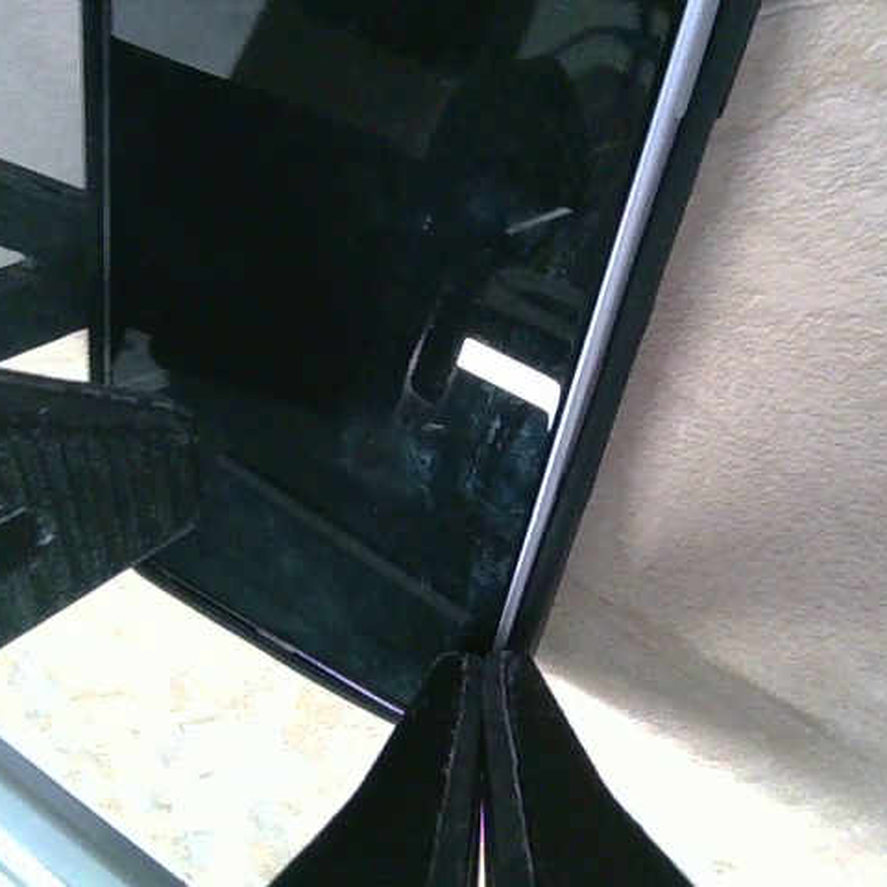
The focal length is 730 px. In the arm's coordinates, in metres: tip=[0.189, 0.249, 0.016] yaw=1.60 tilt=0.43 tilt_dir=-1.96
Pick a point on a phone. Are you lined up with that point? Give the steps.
Phone: pixel (396, 213)
Going straight down, the gripper lands at: (493, 679)
Gap right in the picture: about -0.011 m
Gap up in the picture: about 0.060 m
Picture right, in the arm's axes = (cos(yaw), sin(yaw)) = (cos(1.60), sin(1.60)) = (-0.029, 1.000)
Picture up, in the arm's axes = (-sin(yaw), cos(yaw)) = (-1.000, -0.029)
Move = gap right * picture right + gap up * picture up = -0.011 * (-0.029, 1.000) + 0.060 * (-1.000, -0.029) = (-0.060, -0.013) m
Target = tip + move = (0.189, 0.249) + (-0.060, -0.013) = (0.129, 0.236) m
Length of the move = sqrt((-0.060)^2 + (-0.013)^2) = 0.061 m
Lined up (within 0.02 m)? 0.061 >= 0.02, so no
